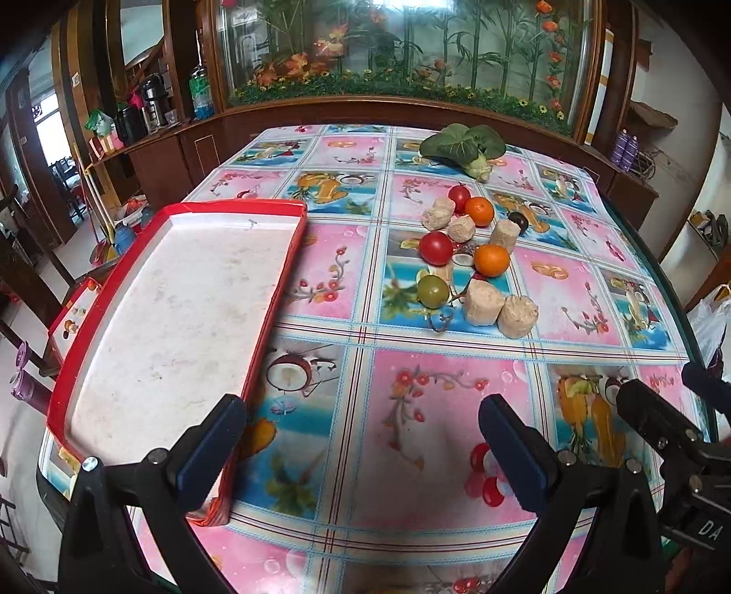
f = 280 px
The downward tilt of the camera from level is 49 degrees.
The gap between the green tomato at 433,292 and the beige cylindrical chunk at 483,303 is 1.2 centimeters.
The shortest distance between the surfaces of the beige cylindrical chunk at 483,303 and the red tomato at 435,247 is 4.2 centimeters.
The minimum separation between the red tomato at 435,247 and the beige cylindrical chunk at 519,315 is 6.7 centimeters.
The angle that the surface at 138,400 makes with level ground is 1 degree.
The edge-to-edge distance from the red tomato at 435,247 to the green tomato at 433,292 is 3.1 centimeters.
